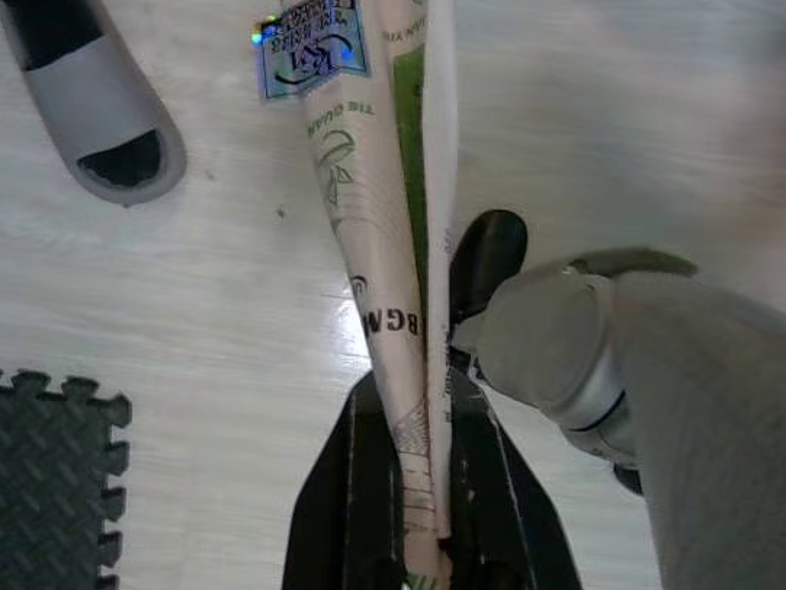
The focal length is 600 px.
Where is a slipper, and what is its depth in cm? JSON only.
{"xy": [95, 99], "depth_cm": 57.0}
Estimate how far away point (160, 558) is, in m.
0.64
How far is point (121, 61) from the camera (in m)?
0.58
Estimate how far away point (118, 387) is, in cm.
62.4
